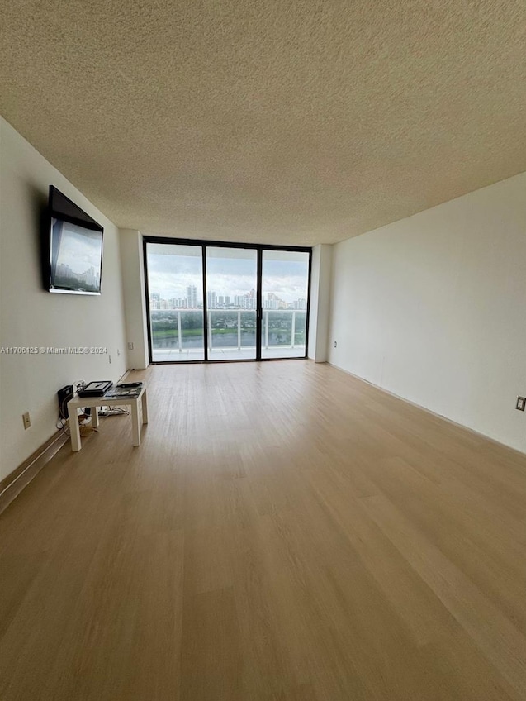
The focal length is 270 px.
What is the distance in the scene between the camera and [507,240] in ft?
7.48

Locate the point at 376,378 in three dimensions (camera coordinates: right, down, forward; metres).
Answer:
(1.70, 0.42, 4.00)

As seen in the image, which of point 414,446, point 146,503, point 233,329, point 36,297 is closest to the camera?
point 146,503

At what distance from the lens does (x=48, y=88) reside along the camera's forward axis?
1.39 metres

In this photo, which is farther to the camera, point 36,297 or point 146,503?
point 36,297

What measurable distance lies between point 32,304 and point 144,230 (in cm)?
285

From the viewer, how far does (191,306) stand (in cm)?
513

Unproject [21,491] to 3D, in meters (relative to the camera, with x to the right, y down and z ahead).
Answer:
(-1.53, 0.89, 1.68)

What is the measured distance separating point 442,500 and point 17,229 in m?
3.25

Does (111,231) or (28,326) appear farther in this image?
(111,231)

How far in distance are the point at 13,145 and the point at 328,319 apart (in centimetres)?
474

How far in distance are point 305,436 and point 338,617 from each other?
143 centimetres

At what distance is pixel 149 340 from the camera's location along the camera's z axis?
501cm

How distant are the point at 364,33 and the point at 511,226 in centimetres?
206

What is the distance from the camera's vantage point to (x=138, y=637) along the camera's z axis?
3.16 feet

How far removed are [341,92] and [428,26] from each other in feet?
1.37

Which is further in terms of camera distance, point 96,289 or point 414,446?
point 96,289

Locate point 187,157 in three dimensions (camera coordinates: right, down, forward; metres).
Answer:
(-0.58, -1.48, 2.04)

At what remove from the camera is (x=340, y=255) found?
4.88m

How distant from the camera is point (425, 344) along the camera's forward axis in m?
3.10

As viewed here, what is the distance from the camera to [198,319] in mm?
5160

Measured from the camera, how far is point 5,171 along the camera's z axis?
1.65m

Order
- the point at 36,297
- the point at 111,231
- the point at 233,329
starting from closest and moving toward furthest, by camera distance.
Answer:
the point at 36,297, the point at 111,231, the point at 233,329
